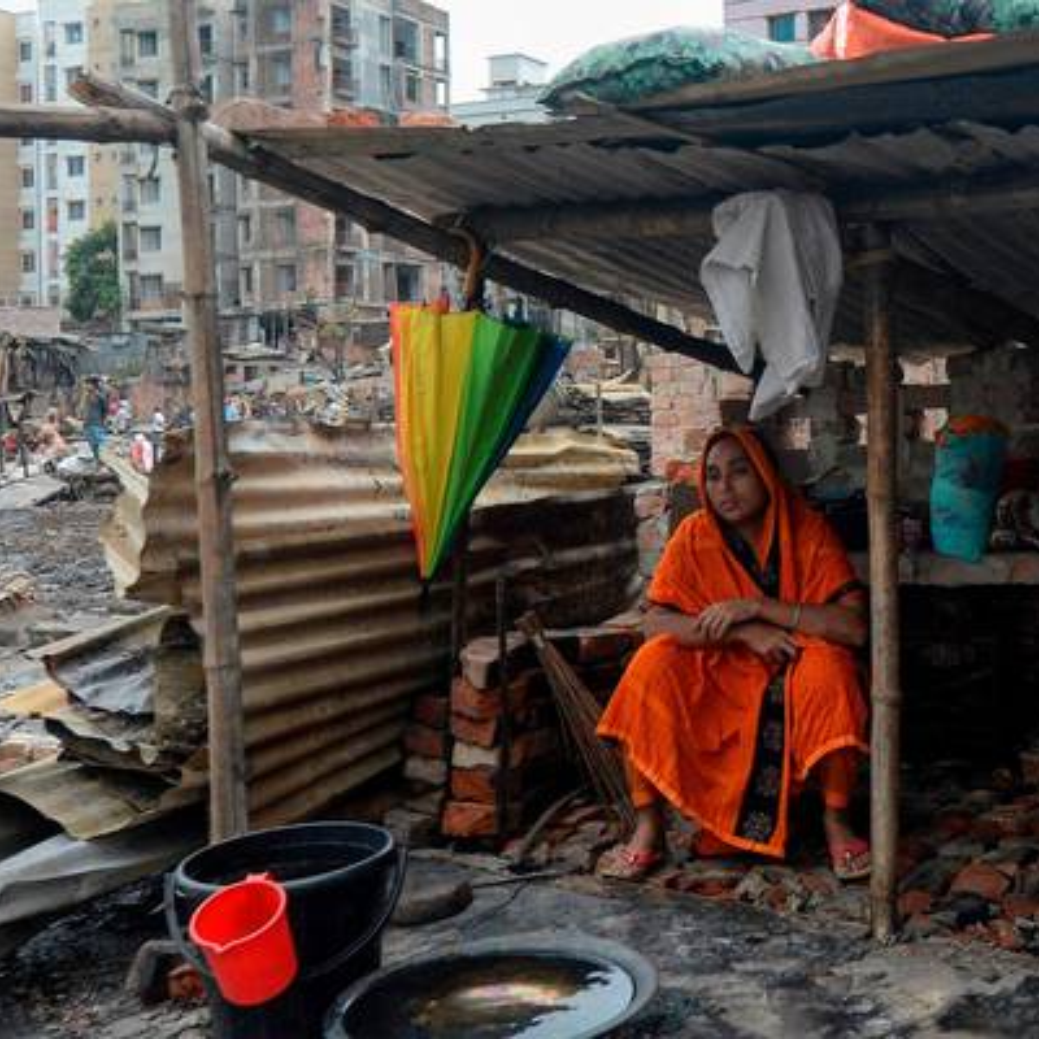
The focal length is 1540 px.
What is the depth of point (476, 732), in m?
5.141
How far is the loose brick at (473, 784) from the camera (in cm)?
510.9
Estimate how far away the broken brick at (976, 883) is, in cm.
427.3
